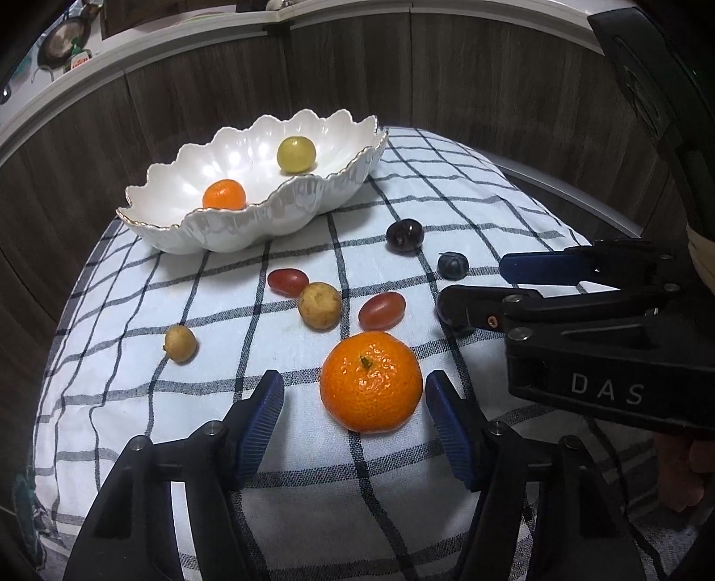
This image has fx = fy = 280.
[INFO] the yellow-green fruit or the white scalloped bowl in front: The white scalloped bowl
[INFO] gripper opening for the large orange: 4.3 centimetres
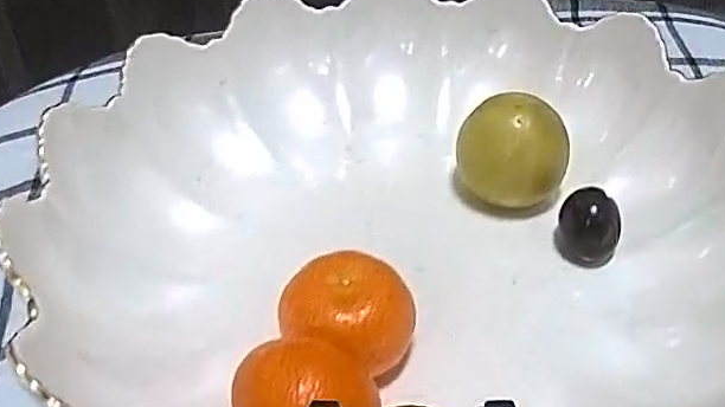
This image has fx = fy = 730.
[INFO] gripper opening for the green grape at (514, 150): 4.7 centimetres
